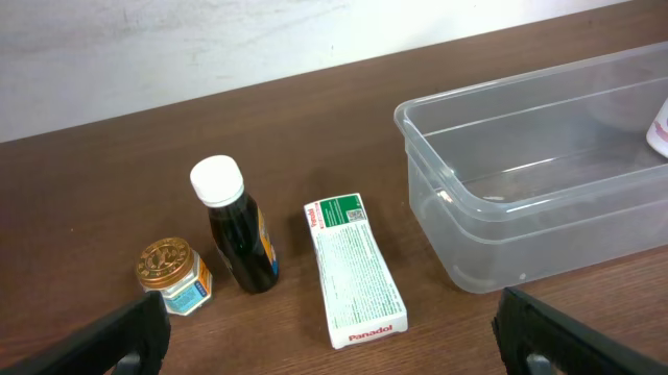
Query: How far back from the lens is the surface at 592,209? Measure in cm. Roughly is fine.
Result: 20 centimeters
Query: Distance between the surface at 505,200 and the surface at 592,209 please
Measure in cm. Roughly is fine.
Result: 11 centimeters
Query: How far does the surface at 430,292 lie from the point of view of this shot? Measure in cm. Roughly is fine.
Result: 25 centimeters
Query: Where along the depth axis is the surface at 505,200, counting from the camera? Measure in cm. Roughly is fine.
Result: 31 centimeters
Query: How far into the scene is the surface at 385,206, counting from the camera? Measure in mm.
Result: 327 millimeters
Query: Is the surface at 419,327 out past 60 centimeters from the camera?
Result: No
